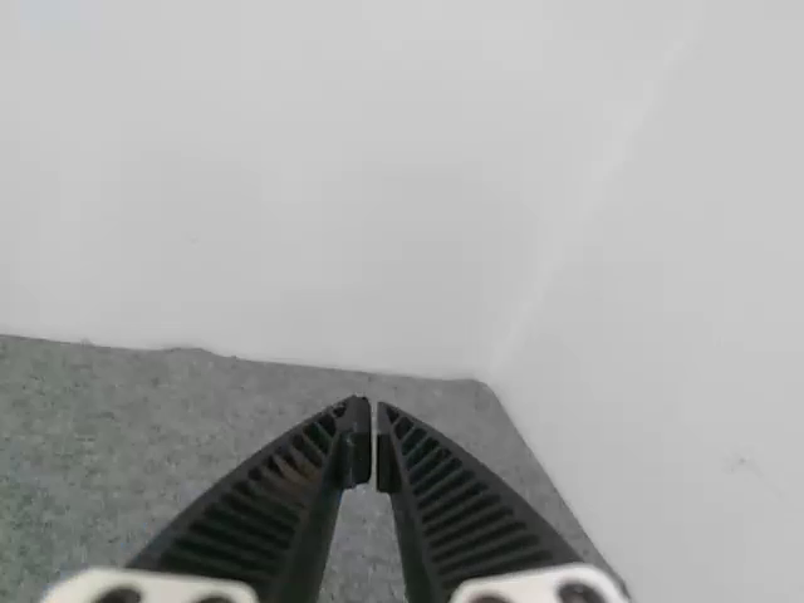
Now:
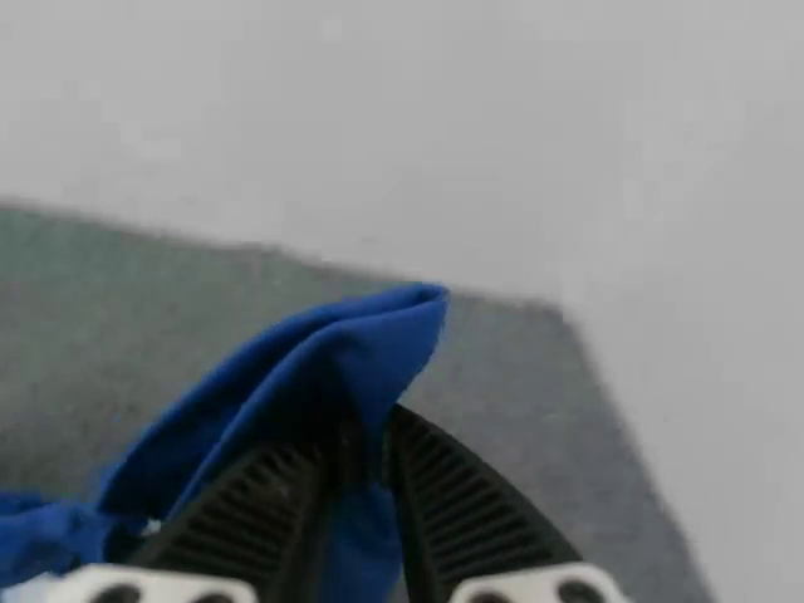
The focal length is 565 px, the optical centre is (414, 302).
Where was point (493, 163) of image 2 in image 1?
[408, 242]
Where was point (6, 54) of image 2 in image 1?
out of view
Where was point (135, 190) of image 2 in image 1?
[53, 299]
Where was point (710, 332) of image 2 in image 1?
[625, 373]
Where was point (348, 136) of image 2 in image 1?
[269, 227]
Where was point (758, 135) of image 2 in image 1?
[632, 195]
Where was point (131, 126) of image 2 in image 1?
[49, 235]
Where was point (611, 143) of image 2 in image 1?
[511, 216]
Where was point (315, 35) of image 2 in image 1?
[230, 138]
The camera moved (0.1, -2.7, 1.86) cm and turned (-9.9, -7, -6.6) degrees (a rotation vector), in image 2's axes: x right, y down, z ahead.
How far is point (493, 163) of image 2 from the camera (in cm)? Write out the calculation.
Same point in image 1: (408, 242)
Lens distortion: small
With the camera's turn undone = (408, 242) rotated by (9.9, 7, 6.6) degrees = (491, 143)
Parallax in y = 143 - 163 = -20 px
Pixels from centre = 143 - 302 = -159 px
Depth = (focal length · move down - pixels from centre · move ahead) / parallax = (565 · (-2.7) - (-159) · 1.86) / (-20) = (-1525.5 - (-295.74)) / (-20) = -1229.76 / (-20) = 61.5 cm
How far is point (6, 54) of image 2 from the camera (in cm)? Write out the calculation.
Same point in image 1: out of view, so can't triangulate
Depth by eye ≈ 43.7 cm
